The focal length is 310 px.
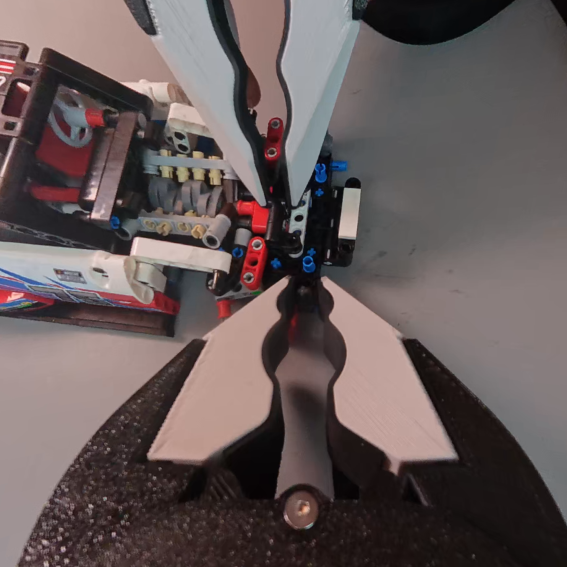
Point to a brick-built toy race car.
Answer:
[62, 183]

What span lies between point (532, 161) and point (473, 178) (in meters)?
0.033

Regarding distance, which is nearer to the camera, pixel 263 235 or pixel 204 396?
pixel 204 396

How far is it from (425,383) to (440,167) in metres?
0.139

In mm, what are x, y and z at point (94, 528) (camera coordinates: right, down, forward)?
(-32, 42, 52)

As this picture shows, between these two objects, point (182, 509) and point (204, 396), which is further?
point (204, 396)

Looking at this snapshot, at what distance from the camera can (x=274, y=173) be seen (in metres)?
0.147

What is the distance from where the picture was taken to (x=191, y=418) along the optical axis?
0.071m

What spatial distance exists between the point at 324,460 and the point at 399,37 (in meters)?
0.245

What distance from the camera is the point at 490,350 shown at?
0.450ft

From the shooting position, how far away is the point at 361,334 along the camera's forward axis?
9.6 centimetres

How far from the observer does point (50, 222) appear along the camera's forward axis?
128 mm

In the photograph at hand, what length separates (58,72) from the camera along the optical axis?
13.6 centimetres

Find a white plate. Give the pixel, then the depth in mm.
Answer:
(350,215), 144 mm

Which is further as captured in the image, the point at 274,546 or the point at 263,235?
the point at 263,235

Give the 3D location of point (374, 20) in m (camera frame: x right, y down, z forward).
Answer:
(0.058, -0.159, 0.201)

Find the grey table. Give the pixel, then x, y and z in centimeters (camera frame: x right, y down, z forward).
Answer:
[499,302], at (10.8, 1.0, 14.3)

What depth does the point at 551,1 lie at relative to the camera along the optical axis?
0.623ft

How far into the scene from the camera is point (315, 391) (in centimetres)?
14.5
